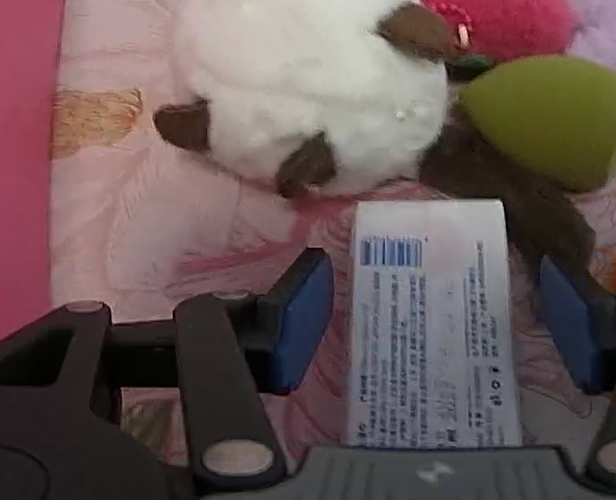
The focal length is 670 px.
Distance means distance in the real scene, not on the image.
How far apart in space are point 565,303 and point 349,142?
0.233 ft

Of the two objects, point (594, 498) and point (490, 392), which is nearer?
point (594, 498)

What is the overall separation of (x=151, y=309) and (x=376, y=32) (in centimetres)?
10.1

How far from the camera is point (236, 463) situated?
6.9 centimetres

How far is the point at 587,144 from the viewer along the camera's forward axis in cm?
17.9

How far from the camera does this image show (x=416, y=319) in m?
0.161

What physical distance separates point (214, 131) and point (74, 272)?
0.227 feet

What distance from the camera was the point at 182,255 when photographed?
200mm

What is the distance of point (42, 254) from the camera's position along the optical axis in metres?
0.195

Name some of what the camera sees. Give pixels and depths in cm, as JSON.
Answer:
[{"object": "red fuzzy ball", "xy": [496, 3], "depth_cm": 19.1}, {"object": "small white tissue pack", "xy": [435, 326], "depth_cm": 16.0}, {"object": "green sponge egg", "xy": [550, 120], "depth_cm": 17.9}, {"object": "white panda plush", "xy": [307, 75], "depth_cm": 15.7}]

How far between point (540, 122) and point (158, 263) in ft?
0.393

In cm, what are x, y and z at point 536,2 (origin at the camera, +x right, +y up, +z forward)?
(7.1, 7.7, 19.2)

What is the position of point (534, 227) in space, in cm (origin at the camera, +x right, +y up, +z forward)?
(6.5, 0.6, 18.7)

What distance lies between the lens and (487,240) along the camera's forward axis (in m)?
0.170

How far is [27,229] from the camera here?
18.6 centimetres

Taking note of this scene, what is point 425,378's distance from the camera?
6.08 inches

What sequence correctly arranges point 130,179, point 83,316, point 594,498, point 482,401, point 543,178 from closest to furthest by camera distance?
1. point 594,498
2. point 83,316
3. point 482,401
4. point 543,178
5. point 130,179

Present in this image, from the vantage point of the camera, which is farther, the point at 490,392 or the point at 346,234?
the point at 346,234
